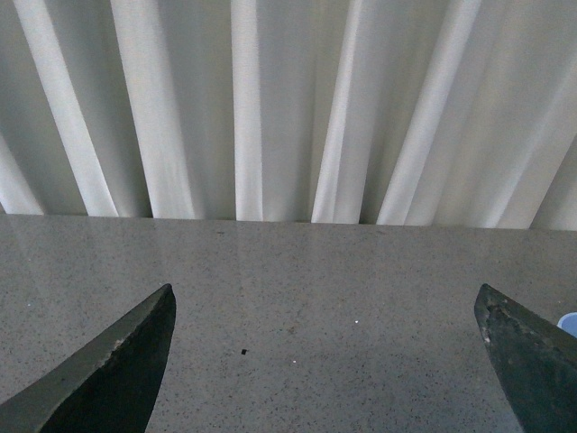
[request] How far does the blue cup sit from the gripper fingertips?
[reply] About 362 mm.
